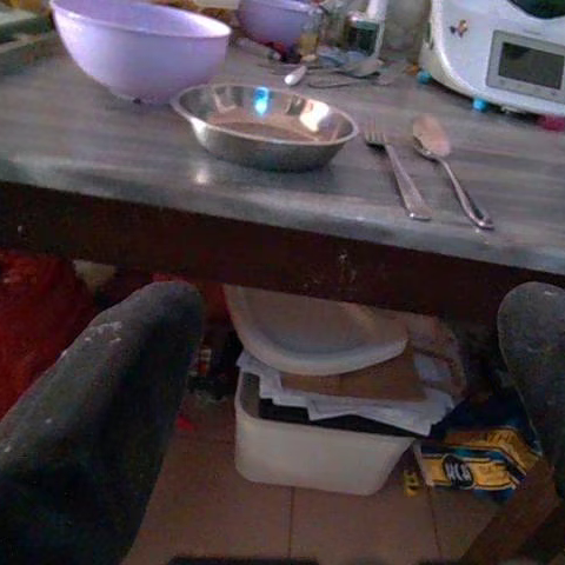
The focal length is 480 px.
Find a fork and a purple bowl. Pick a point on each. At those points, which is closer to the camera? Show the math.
Fork: pixel (374, 138), depth ~ 43.7 cm
Purple bowl: pixel (150, 52), depth ~ 34.6 cm
Compare the depths: 34.6 < 43.7
Answer: purple bowl
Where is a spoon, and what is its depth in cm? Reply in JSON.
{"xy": [430, 135], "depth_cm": 44.2}
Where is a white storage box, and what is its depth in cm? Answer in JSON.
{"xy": [276, 452], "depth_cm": 81.8}
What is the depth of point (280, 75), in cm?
57.9
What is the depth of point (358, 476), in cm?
86.7
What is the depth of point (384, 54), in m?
0.828
